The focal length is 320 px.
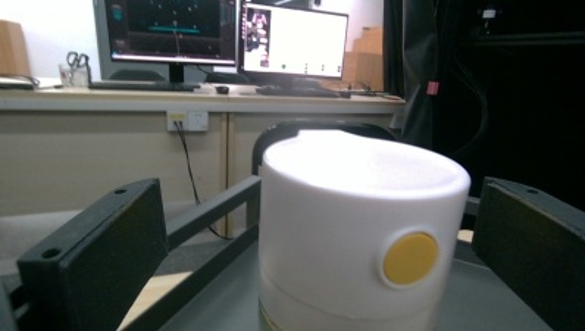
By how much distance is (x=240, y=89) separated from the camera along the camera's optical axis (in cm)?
167.0

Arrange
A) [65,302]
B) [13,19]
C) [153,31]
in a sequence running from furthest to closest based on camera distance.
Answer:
[13,19] > [153,31] > [65,302]

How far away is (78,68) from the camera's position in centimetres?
137.5

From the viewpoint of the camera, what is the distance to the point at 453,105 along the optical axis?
1419 mm

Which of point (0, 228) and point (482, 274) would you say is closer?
point (482, 274)

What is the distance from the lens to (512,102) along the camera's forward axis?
1251mm

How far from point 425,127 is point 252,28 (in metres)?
0.981

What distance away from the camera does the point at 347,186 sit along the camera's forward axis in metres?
0.078

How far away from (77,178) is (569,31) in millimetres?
1858

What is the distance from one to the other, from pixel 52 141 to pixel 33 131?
7.0cm

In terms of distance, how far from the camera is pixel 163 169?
1415mm

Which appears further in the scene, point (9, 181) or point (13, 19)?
point (13, 19)

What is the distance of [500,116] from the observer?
4.244ft

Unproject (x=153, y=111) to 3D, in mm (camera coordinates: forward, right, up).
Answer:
(1319, -582, 228)

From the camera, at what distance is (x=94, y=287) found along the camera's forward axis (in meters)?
0.061

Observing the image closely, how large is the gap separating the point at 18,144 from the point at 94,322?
1509 mm

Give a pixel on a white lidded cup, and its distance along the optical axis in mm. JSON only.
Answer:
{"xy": [360, 237], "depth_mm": 77}

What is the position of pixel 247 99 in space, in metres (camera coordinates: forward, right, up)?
(1.455, -0.206, 0.302)
